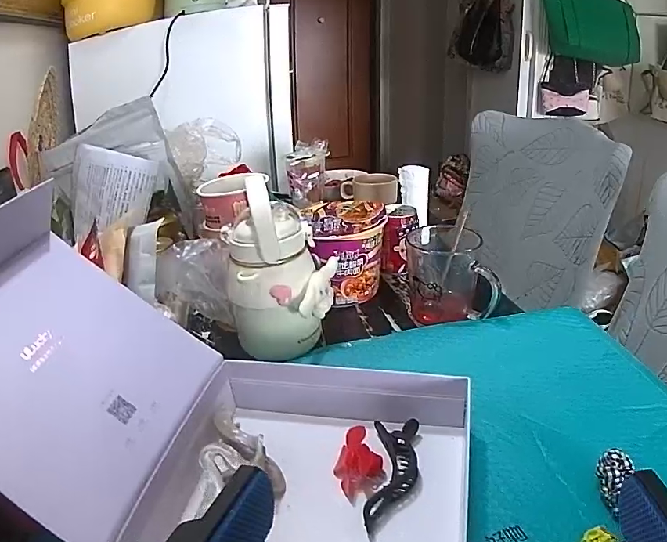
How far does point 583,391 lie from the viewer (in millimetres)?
404

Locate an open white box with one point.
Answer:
(456, 514)

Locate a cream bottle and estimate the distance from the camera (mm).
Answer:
(280, 287), 475 mm

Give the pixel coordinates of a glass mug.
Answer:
(448, 275)

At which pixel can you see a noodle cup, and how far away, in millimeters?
[351,255], 588 millimeters

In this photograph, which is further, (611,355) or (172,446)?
(611,355)

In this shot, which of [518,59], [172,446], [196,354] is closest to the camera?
[172,446]

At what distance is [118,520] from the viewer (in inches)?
10.37

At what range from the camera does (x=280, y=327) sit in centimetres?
49.1

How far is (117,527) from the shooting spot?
0.260m

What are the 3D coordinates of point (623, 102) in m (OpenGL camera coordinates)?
(1.304, 0.851, -1.877)

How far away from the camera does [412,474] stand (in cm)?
33.1

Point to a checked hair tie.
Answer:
(613, 471)

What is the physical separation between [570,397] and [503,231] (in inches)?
22.51

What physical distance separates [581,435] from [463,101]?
2.653 metres

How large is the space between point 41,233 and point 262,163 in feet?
2.402

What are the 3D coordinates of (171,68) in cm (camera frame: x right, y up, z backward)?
(-37.1, 44.3, -94.8)

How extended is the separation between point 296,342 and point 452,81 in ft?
8.843

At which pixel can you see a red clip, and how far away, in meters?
(356,464), 0.340 meters

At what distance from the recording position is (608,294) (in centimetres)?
167.2

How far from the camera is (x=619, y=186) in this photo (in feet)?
2.208

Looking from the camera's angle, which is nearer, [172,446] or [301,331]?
[172,446]

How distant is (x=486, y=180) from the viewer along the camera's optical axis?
3.272ft
